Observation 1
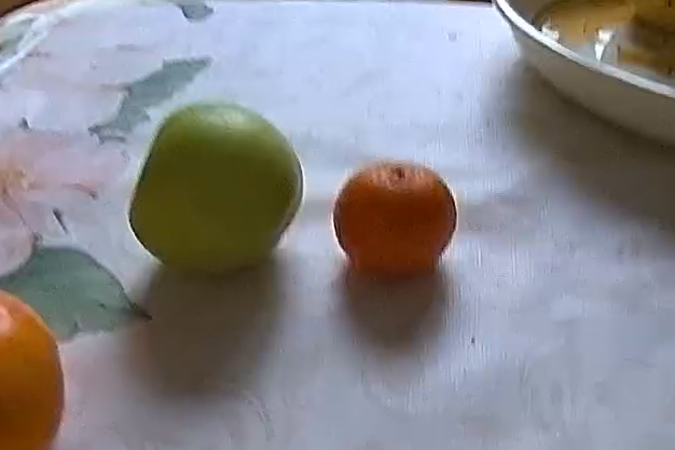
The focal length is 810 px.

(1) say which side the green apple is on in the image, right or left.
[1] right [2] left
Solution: 2
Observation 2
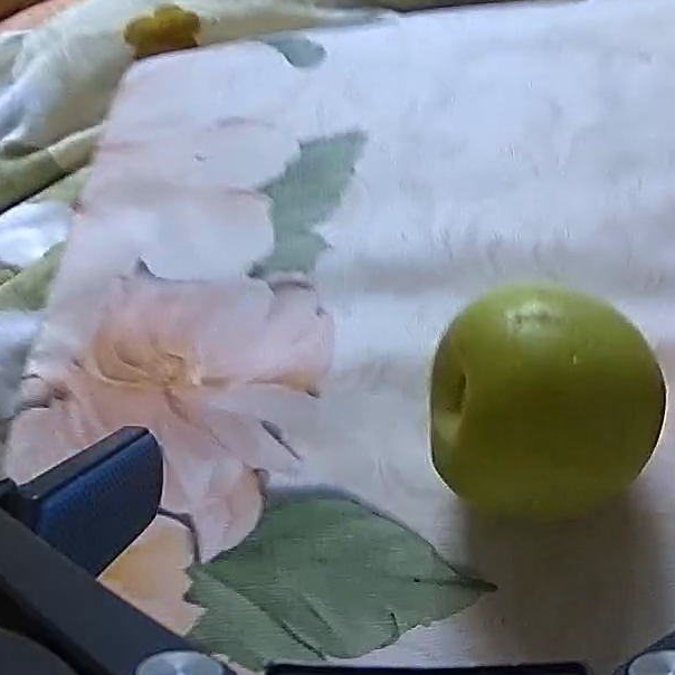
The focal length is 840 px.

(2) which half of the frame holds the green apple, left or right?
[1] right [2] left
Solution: 1
